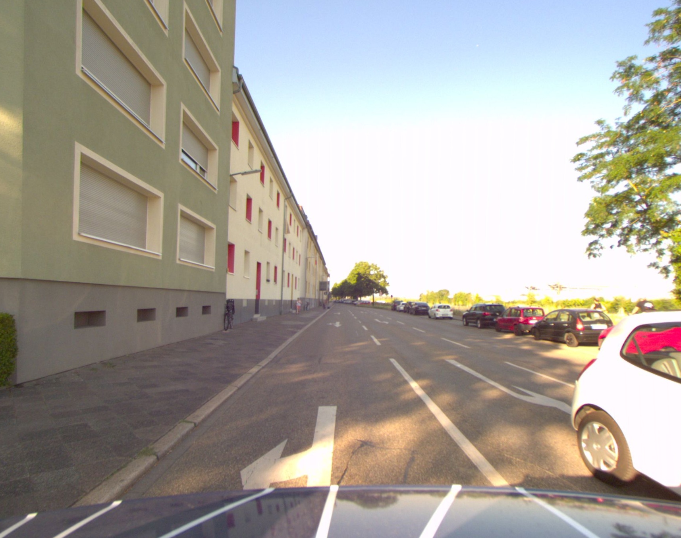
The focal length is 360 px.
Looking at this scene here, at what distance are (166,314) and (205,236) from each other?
4.29 m

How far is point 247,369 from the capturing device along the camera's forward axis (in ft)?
27.1

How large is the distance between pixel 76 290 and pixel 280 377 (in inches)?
163

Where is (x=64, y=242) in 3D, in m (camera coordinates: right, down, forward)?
(-4.73, -0.44, 6.19)

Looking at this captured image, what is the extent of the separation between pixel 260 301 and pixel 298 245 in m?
19.4

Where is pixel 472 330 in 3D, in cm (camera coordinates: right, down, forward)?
(834, 395, 2280)

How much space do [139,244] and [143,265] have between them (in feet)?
2.42

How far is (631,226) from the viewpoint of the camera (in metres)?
19.5

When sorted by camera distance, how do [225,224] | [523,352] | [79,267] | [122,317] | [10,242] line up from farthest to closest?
1. [225,224]
2. [523,352]
3. [122,317]
4. [79,267]
5. [10,242]

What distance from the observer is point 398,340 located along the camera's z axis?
564 inches

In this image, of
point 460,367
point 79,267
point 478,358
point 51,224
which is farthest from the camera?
point 478,358

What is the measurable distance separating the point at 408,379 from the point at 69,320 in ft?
21.0

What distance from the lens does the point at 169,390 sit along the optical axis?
20.0 feet

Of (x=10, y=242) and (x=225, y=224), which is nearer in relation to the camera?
(x=10, y=242)

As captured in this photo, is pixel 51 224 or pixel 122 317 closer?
pixel 51 224

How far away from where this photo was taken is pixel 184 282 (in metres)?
10.9

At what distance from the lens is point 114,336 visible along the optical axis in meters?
7.53

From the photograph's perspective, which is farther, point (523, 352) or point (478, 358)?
point (523, 352)

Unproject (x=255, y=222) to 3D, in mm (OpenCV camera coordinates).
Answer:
(-4893, -2533, 20780)

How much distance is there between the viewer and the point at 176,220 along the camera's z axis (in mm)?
10360

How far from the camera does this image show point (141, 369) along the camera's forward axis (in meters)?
7.28

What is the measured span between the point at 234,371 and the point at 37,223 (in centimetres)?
444

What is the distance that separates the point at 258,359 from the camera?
9507 mm
